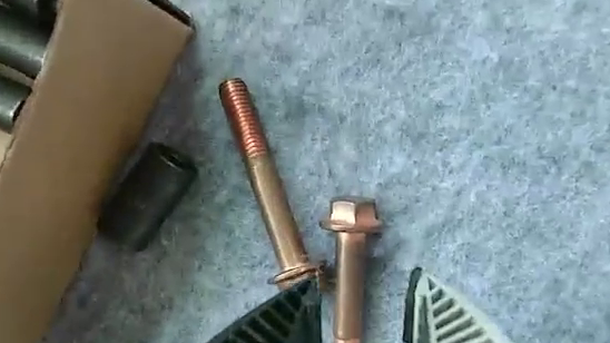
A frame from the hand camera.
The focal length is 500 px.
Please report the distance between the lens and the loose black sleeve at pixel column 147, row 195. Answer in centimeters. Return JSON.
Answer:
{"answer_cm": 15.8}
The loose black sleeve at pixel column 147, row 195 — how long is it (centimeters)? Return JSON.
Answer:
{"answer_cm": 3.6}
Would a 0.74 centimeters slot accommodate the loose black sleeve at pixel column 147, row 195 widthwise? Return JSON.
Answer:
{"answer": false}
